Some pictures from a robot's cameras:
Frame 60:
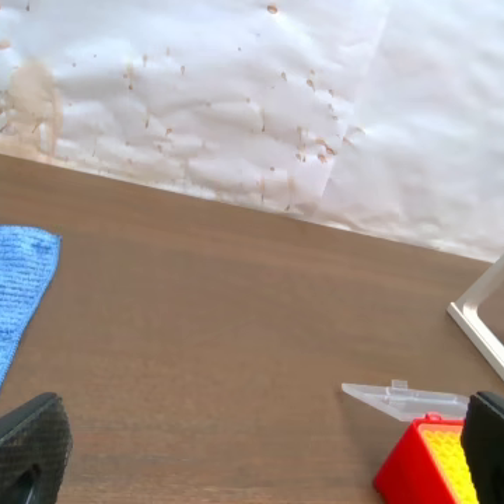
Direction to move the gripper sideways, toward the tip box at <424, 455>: right.
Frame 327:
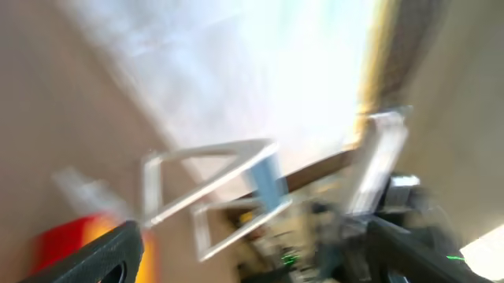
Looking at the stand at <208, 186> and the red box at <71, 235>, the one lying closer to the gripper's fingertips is the red box.
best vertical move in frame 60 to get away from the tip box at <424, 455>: up
